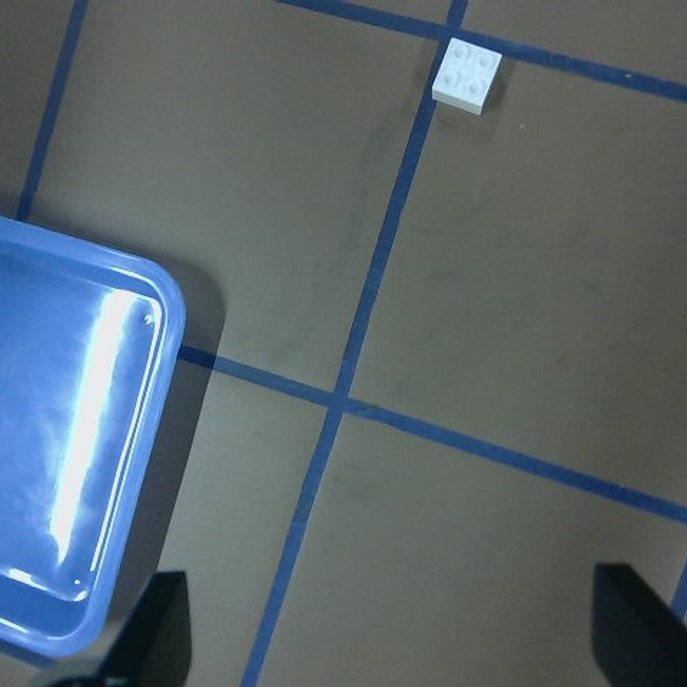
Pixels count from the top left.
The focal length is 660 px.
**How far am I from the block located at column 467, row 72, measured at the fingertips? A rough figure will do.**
Around 0.33 meters to the block located at column 467, row 72.

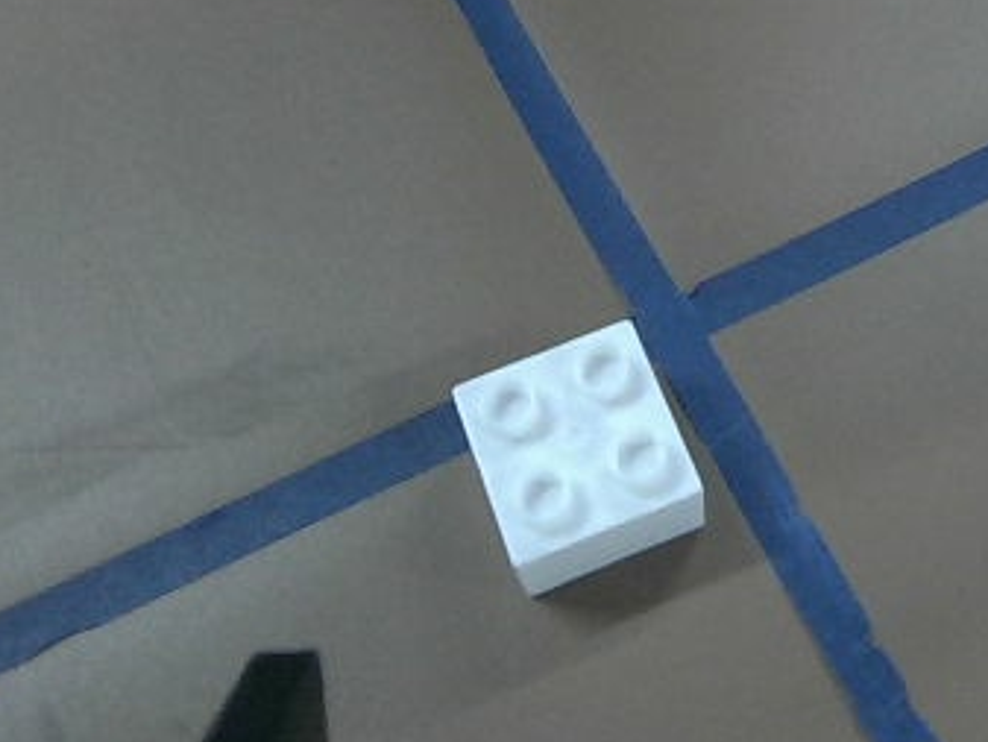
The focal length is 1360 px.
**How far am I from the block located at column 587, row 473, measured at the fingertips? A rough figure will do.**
Around 0.06 meters to the block located at column 587, row 473.

